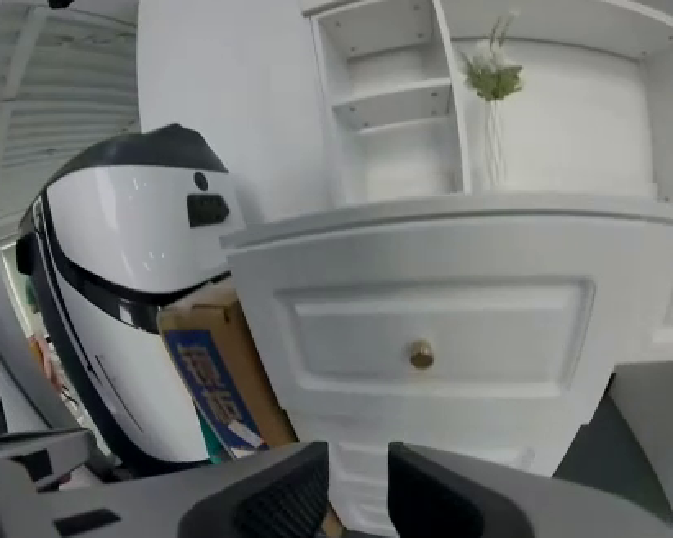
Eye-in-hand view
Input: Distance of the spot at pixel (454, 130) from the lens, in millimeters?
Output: Its depth is about 522 millimeters.
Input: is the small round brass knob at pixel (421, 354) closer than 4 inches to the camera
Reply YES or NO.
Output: NO
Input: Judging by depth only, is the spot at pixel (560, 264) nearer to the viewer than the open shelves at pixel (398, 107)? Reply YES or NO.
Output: YES
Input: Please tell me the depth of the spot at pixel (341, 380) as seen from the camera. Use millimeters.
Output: Maybe 249 millimeters.
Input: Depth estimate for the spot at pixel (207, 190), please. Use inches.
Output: Around 25.0 inches.
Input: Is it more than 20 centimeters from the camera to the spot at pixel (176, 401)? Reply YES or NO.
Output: YES
